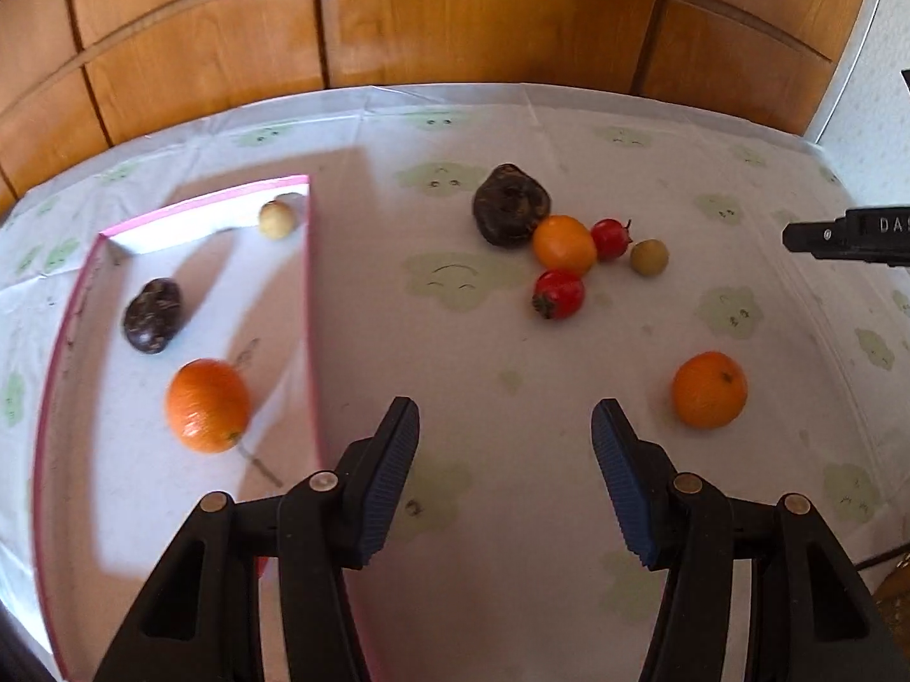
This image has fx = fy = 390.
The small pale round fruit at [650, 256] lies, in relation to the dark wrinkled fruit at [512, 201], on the right side of it in the image.
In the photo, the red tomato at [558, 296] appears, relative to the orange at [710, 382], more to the left.
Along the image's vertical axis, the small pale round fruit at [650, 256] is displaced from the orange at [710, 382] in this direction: up.
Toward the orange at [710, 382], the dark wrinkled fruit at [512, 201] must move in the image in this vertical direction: down.
